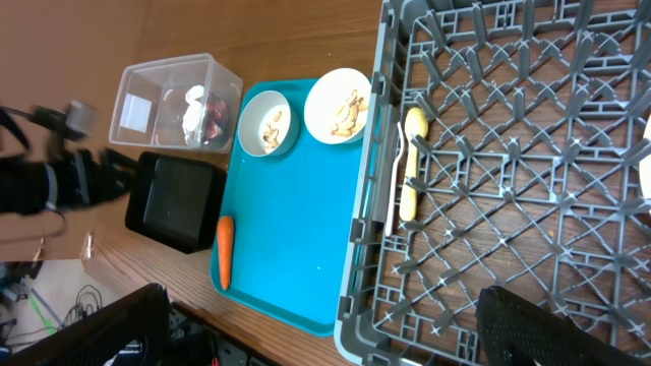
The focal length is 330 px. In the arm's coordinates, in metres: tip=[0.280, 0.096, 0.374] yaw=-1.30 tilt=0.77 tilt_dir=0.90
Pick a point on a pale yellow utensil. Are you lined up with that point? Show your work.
Pale yellow utensil: at (408, 199)
Spot straight below the gripper: (468, 253)
Gap right in the picture ~ -0.066 m
Gap up in the picture ~ 0.068 m
Picture right, in the arm's axes = (cos(yaw), sin(yaw)) = (cos(-1.30), sin(-1.30)) = (0.267, -0.964)
Picture up, in the arm's axes = (-sin(yaw), cos(yaw)) = (0.964, 0.267)
Move = gap right * picture right + gap up * picture up = -0.066 * (0.267, -0.964) + 0.068 * (0.964, 0.267) = (0.048, 0.082) m
Goal = tip + move = (0.280, 0.096) + (0.048, 0.082) = (0.328, 0.178) m
Distance to move = sqrt(0.048**2 + 0.082**2) = 0.095 m
Lined up (within 0.02 m)? 0.095 >= 0.02, so no
